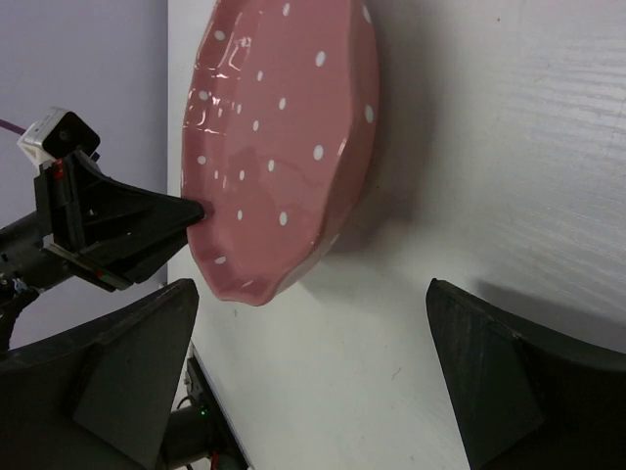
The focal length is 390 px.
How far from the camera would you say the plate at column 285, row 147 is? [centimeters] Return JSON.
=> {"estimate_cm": 21.0}
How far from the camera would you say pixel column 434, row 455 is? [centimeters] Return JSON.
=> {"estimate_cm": 18.0}
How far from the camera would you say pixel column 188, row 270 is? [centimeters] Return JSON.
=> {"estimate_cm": 52.0}
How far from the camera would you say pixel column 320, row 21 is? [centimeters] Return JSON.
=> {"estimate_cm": 18.2}
